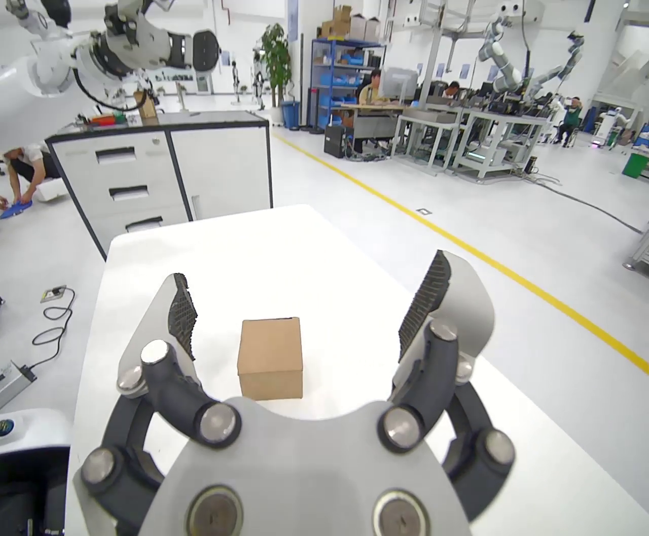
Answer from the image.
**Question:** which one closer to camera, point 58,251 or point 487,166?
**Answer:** Point 58,251.

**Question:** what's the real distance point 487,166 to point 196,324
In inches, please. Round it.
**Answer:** 151 inches.

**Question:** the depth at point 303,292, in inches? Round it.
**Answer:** 21 inches.

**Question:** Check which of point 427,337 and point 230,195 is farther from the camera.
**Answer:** Point 230,195.

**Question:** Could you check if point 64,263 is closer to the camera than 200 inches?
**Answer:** Yes.

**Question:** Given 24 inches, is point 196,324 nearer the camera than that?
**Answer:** Yes.

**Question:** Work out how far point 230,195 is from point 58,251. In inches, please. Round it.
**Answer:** 67 inches.

